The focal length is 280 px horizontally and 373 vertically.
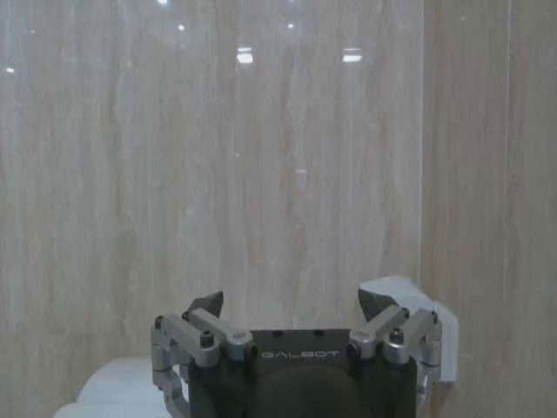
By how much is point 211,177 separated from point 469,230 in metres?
0.49

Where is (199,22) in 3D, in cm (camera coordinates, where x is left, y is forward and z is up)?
(18.1, 62.0, 31.9)

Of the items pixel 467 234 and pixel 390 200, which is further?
pixel 390 200

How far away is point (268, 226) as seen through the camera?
60.8 centimetres

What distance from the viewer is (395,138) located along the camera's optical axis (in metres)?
0.58

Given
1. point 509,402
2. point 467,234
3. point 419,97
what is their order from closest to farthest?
point 509,402, point 467,234, point 419,97

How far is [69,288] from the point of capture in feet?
2.11

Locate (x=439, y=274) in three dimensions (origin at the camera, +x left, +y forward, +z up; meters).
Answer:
(-0.297, 0.527, -0.086)

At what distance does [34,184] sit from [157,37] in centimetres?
38.8

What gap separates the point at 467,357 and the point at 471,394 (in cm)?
4.2

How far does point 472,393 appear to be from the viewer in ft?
1.44

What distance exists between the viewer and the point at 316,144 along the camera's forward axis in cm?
59.8

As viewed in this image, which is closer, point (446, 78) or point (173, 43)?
point (446, 78)

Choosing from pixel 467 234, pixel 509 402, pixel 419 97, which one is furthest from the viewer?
pixel 419 97

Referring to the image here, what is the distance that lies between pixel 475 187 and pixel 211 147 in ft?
1.62

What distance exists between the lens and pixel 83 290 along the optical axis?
64.1cm

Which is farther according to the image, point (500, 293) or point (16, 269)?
point (16, 269)

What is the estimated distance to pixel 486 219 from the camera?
0.40 meters

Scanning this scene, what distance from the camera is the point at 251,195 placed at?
0.61 meters

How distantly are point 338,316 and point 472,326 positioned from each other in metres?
0.24

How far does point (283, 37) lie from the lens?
604mm

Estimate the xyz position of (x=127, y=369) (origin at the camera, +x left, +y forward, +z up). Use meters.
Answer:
(0.311, 0.562, -0.235)

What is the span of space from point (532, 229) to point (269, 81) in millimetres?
482
